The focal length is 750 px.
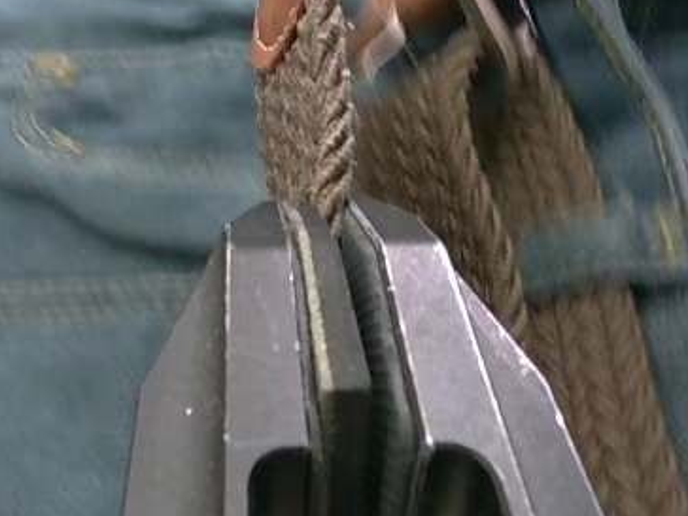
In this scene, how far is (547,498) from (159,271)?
142 millimetres

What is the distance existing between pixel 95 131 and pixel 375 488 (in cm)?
16.7

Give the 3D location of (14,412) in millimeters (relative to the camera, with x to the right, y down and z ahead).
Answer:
(-81, 38, 176)

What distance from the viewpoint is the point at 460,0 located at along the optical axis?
13.9 centimetres

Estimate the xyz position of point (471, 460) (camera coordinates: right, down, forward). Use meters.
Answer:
(0.010, 0.016, 0.061)

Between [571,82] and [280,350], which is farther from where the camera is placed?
[571,82]

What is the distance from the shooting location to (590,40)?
156 mm

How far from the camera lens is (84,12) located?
23.3 centimetres

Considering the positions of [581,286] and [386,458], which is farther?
[581,286]

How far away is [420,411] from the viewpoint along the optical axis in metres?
0.062

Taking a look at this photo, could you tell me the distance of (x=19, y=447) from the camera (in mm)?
172

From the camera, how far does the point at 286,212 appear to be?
88 mm

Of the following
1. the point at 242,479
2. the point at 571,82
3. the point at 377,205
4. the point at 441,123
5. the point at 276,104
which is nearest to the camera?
the point at 242,479

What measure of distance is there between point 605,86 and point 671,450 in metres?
0.072

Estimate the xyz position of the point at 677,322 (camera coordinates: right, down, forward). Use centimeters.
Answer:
(6.1, 1.1, 14.3)

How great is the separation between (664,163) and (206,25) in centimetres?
13.4

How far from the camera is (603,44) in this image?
0.511 ft

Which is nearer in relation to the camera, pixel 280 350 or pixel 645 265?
pixel 280 350

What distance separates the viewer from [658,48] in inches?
7.30

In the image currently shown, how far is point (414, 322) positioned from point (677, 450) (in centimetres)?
8.7

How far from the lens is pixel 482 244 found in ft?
0.401

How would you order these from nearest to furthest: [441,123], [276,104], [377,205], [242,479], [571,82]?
[242,479]
[377,205]
[276,104]
[441,123]
[571,82]

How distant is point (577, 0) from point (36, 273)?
14.6 centimetres
